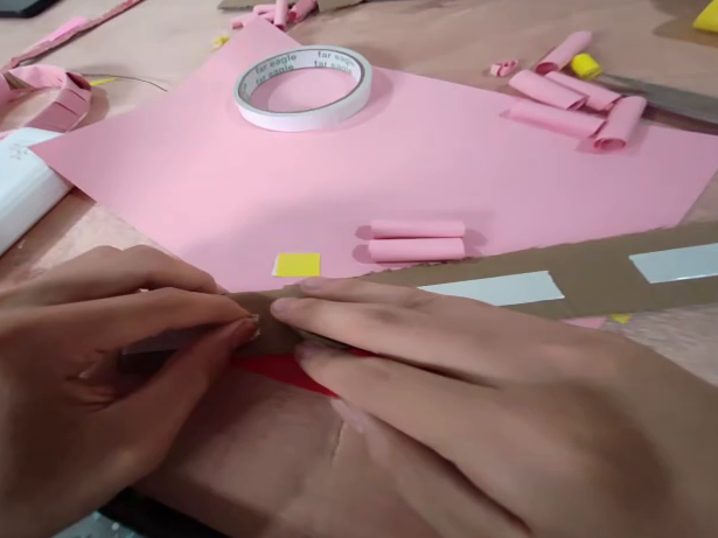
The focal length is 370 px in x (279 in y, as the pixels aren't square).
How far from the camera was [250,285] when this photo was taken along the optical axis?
172mm

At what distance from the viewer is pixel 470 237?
0.18 meters

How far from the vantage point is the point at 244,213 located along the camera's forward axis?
7.49 inches

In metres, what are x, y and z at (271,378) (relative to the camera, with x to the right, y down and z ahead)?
(-0.037, 0.059, 0.156)

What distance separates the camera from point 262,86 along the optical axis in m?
0.23

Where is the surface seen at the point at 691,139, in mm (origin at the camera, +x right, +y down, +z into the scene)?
(151, -82, 200)

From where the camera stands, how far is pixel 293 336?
0.16 metres

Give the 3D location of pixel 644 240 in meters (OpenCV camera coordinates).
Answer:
(0.111, -0.017, 0.175)

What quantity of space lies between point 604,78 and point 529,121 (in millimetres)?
54

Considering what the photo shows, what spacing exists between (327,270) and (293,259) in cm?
1.8

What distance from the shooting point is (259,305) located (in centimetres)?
16.7

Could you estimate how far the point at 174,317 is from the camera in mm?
118

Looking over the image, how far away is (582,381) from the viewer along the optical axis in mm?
95

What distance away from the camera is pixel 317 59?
23.4 centimetres

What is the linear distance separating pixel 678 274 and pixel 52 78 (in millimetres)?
434
